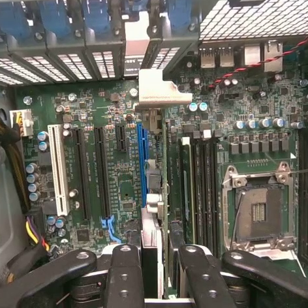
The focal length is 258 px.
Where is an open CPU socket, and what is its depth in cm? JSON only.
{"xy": [260, 212], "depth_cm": 26.5}
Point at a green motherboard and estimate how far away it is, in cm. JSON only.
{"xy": [107, 190], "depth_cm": 25.0}
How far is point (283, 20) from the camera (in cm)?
17.6
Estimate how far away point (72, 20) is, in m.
0.130
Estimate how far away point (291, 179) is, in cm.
26.3
